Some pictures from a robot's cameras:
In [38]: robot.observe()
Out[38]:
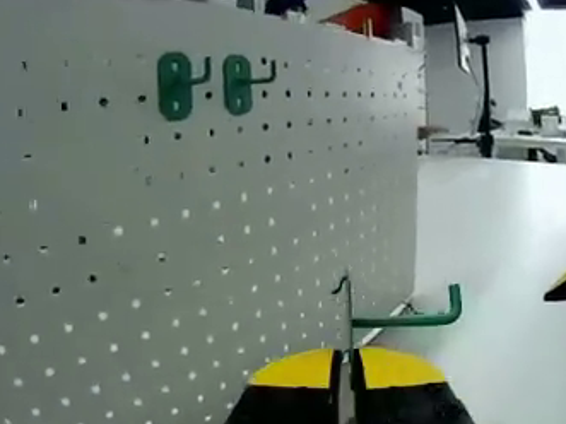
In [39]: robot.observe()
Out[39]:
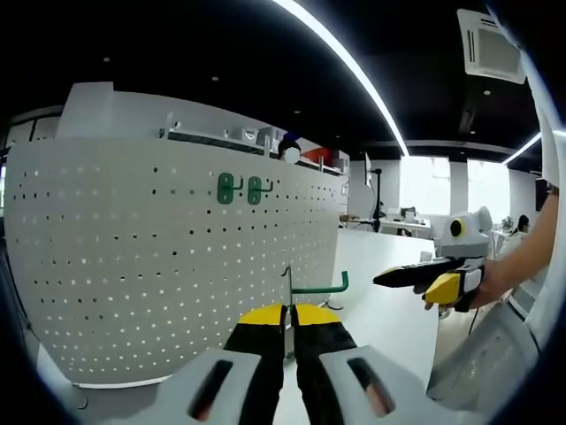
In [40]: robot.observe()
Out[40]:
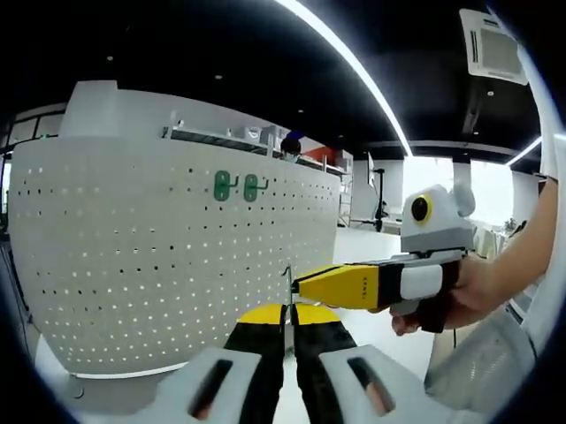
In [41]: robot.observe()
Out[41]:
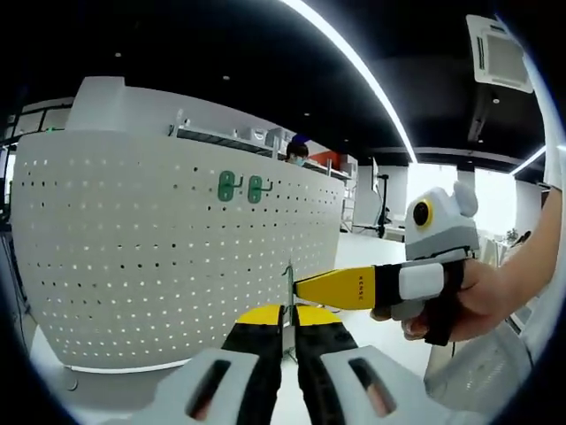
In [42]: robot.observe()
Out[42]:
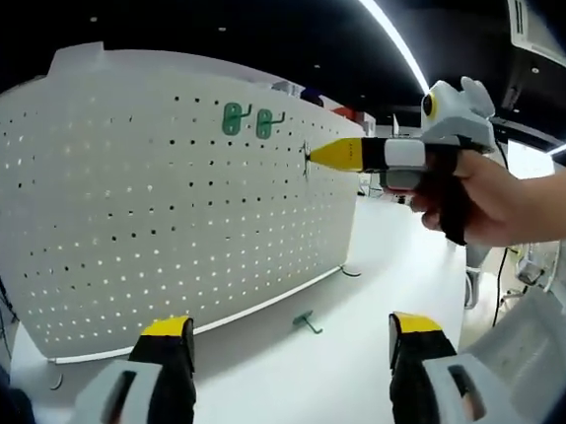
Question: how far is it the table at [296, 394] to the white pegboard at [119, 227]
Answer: around 291 millimeters

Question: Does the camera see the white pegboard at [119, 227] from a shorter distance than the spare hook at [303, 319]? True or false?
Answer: true

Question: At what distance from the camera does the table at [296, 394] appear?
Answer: around 185 millimeters

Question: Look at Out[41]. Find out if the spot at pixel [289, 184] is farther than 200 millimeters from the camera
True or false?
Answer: true

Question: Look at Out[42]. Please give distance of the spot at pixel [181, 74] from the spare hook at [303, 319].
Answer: around 412 millimeters

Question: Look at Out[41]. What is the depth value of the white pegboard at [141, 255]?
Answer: around 184 millimeters

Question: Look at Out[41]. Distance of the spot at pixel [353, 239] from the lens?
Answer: around 1685 millimeters

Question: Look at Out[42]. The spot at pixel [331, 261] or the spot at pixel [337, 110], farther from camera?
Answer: the spot at pixel [337, 110]

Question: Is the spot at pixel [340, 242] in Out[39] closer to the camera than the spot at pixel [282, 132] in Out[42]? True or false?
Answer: false

